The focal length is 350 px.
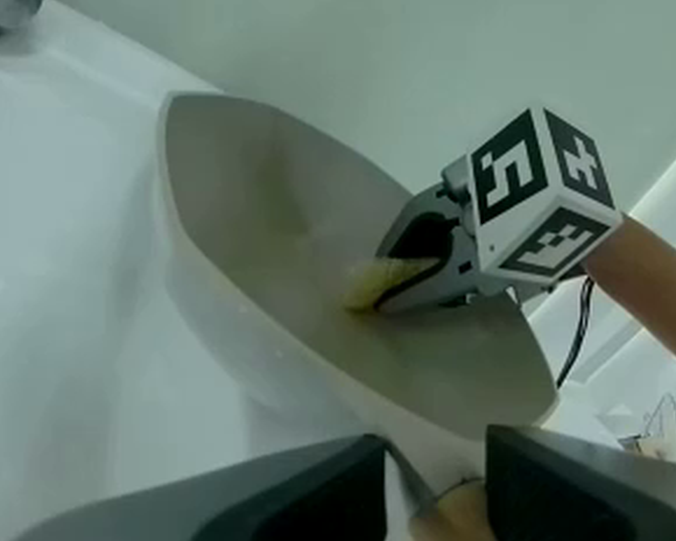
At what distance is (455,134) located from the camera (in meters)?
0.58

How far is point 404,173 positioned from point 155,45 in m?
0.44

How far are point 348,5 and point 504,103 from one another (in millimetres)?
327

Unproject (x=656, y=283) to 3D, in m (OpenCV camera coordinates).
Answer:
(0.238, 0.012, 0.196)

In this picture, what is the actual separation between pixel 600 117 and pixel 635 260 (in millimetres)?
625

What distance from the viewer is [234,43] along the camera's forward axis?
0.45 m

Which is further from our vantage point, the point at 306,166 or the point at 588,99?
the point at 588,99

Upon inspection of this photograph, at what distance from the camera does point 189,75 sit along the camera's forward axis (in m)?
0.34

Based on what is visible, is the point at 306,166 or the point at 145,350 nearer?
the point at 145,350

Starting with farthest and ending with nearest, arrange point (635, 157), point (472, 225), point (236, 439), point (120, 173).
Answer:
point (635, 157), point (120, 173), point (472, 225), point (236, 439)

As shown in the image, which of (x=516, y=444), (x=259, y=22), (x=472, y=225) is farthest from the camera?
(x=259, y=22)

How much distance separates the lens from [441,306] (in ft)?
0.84

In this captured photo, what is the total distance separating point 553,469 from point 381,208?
311 mm

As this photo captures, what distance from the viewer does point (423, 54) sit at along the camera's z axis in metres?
0.49

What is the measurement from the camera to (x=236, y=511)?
0.06 meters

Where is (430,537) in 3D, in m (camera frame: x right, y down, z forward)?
(0.023, 0.082, 0.090)

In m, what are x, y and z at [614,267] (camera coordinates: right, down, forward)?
(0.210, -0.001, 0.215)

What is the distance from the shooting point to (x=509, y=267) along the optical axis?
0.18 meters

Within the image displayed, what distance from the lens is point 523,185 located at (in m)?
0.16

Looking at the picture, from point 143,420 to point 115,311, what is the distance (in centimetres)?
7.2

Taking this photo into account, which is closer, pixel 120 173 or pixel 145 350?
pixel 145 350

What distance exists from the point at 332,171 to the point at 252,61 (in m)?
0.27

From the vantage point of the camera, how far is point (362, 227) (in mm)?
348
